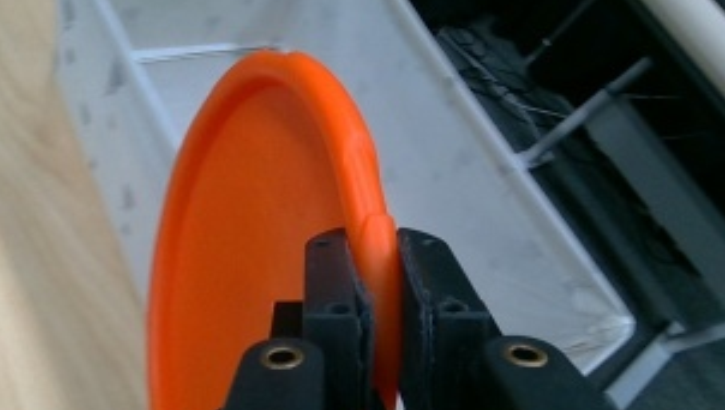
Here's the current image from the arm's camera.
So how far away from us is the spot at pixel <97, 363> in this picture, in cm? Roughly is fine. 39 cm or so.
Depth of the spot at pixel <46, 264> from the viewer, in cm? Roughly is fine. Roughly 41 cm.
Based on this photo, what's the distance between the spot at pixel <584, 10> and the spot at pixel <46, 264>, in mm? Roughly 2109 mm in a straight line.
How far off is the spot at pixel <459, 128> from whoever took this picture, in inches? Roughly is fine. About 19 in.
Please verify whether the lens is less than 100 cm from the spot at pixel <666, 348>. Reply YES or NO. NO
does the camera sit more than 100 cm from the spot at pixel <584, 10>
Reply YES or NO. YES
